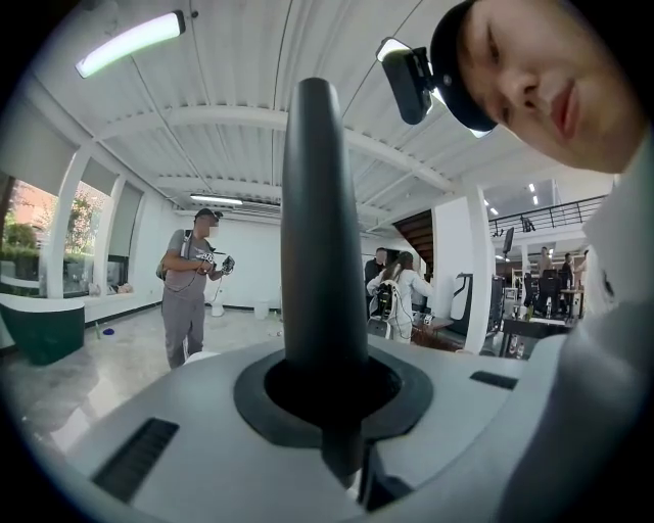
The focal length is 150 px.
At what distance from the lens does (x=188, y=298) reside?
1.032 m

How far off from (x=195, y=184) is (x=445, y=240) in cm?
494.5

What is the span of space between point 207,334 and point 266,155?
3.090 m

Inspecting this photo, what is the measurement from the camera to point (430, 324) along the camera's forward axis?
1492 millimetres

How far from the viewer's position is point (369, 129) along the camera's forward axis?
1.427 metres

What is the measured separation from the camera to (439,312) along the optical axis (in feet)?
7.941

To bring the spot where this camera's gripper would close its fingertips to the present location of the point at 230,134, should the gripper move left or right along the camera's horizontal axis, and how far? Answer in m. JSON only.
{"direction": "left", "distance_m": 1.235}

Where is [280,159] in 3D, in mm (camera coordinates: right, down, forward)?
(-699, -1482, 2067)

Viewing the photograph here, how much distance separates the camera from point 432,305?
249.9 cm

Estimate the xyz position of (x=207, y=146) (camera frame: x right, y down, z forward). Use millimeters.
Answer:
(-1707, -1599, 1606)

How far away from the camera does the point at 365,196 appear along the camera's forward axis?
3.079 metres

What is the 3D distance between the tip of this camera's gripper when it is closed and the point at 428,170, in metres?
2.628

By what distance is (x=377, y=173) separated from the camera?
224.4 cm

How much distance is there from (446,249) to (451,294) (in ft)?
2.820

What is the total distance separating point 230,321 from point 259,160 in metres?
3.224

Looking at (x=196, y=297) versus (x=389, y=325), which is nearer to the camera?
(x=196, y=297)

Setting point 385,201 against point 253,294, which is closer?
point 385,201

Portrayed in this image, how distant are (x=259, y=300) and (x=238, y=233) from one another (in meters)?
1.969

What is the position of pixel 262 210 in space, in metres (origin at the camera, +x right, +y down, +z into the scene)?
(-1.584, -1.144, 3.554)

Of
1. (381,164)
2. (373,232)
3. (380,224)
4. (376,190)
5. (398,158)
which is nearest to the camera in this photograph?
(398,158)

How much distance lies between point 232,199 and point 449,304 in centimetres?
469.9

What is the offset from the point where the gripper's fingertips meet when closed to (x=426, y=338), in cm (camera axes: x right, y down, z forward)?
(178.0, 140.5, 218.6)

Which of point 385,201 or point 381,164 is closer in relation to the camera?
point 381,164

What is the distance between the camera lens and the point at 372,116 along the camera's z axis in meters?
1.250

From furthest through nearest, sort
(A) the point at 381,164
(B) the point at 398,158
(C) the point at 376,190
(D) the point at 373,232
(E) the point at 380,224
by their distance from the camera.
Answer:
(D) the point at 373,232
(E) the point at 380,224
(C) the point at 376,190
(A) the point at 381,164
(B) the point at 398,158

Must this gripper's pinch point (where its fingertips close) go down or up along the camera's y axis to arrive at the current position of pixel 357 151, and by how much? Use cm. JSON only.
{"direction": "up", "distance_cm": 148.6}

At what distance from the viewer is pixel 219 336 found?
7.144 ft
